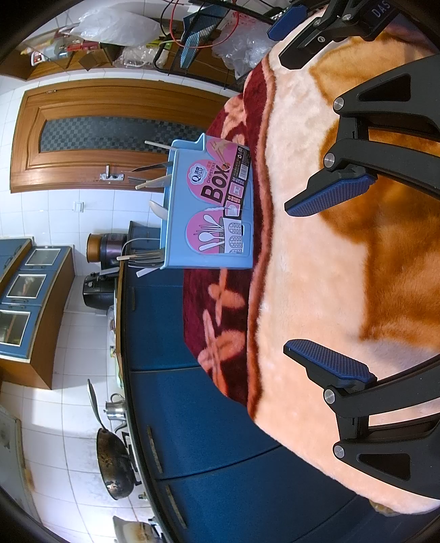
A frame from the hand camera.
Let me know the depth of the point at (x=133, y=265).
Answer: roughly 0.25 m
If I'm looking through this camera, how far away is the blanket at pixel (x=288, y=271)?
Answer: roughly 0.20 m
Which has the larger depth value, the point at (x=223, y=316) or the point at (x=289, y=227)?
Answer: the point at (x=223, y=316)
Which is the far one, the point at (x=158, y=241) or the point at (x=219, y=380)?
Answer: the point at (x=158, y=241)
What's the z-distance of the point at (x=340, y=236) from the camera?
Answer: roughly 0.15 m
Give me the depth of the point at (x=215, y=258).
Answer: roughly 0.24 m
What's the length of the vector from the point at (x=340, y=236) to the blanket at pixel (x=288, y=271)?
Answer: roughly 0.07 m
